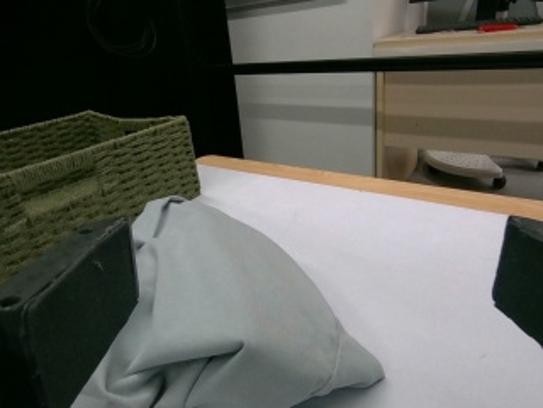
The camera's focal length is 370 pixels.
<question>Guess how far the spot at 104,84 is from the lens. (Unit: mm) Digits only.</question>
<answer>1396</answer>
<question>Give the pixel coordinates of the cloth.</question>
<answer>218,313</answer>
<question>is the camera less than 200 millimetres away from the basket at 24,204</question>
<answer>no</answer>
